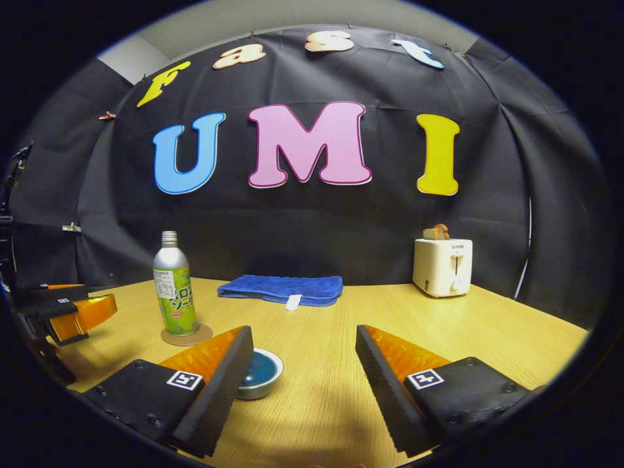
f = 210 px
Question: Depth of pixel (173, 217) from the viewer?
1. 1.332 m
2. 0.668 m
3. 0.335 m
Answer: 2. 0.668 m

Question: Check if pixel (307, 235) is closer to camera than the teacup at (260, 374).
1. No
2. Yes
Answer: 1. No

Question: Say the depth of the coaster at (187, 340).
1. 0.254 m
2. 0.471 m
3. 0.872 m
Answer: 1. 0.254 m

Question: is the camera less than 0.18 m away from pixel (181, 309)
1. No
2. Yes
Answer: 1. No

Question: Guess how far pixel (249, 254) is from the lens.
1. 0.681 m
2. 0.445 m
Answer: 1. 0.681 m

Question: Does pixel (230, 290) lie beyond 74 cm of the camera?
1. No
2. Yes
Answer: 1. No

